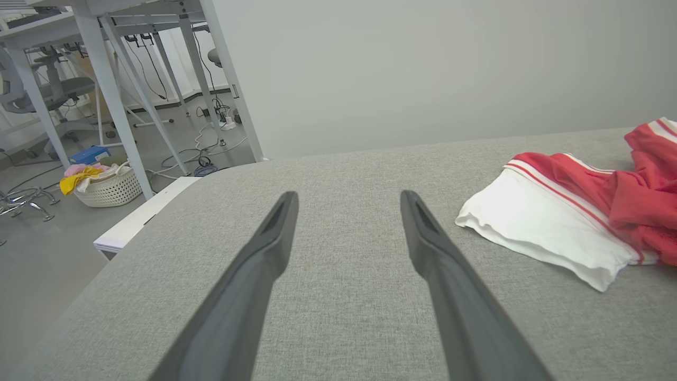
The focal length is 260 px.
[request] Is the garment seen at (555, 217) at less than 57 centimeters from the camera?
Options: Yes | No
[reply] Yes
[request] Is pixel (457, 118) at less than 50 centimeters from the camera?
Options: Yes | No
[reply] No
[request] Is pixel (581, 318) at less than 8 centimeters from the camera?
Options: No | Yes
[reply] No
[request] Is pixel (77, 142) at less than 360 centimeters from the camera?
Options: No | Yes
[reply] Yes
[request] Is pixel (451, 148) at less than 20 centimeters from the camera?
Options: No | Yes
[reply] No
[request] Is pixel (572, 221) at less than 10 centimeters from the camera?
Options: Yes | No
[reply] No
